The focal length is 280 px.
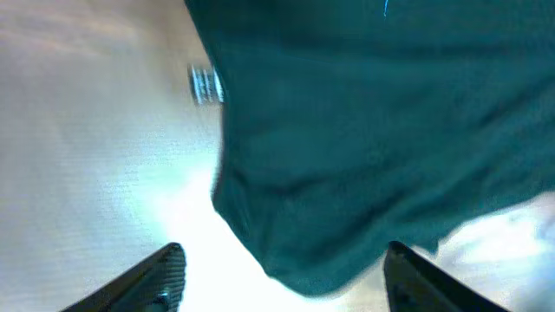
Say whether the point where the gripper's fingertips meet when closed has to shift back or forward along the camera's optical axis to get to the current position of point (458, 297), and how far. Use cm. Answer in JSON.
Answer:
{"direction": "back", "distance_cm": 3.6}

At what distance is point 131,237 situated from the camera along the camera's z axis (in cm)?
21.2

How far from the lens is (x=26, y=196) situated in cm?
18.5

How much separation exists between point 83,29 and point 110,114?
5.3cm

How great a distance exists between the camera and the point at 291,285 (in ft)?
0.857

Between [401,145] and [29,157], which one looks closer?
[29,157]

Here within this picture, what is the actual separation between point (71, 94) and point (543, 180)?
1.516ft

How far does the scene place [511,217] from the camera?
1.069 feet

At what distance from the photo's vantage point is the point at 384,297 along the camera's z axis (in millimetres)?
307

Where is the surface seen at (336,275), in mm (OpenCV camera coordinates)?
(53, 113, 266)

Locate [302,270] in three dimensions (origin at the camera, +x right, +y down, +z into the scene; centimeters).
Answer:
(2.0, 10.4, 25.6)

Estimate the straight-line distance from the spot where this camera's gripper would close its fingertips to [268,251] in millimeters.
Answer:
155

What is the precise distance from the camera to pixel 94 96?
179 mm

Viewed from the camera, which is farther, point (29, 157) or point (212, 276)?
point (212, 276)

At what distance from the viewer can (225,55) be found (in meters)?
0.193

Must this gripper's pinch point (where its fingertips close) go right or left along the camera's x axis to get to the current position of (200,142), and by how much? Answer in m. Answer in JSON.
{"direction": "left", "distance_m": 0.057}

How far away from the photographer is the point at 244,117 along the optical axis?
0.686 ft

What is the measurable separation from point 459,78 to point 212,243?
25.9 cm

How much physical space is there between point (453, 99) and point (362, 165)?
0.105m

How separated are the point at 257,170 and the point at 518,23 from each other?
267 mm

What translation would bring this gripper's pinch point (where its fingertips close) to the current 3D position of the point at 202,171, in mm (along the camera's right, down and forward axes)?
(-58, -23, 117)

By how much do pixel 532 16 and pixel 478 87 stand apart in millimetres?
77

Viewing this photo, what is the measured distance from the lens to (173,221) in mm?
217

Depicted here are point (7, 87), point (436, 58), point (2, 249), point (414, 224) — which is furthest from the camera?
point (414, 224)

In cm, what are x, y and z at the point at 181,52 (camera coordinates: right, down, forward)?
(-6.5, -6.9, 18.5)

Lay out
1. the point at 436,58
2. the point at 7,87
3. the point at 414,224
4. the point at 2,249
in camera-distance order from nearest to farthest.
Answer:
the point at 7,87
the point at 2,249
the point at 436,58
the point at 414,224

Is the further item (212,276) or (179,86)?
(212,276)
